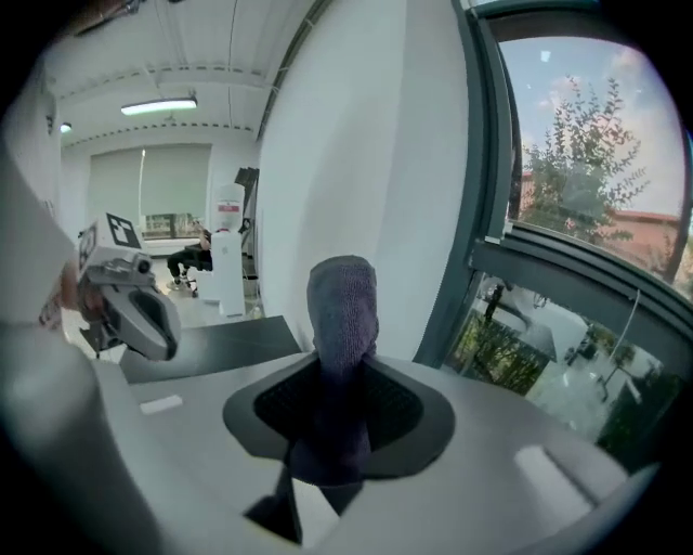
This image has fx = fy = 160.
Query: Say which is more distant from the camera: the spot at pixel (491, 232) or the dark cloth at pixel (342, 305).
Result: the spot at pixel (491, 232)
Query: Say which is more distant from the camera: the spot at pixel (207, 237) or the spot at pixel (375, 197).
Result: the spot at pixel (207, 237)
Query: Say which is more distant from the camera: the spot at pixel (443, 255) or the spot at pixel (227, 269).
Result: the spot at pixel (227, 269)
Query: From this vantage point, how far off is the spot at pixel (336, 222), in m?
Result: approximately 0.301 metres
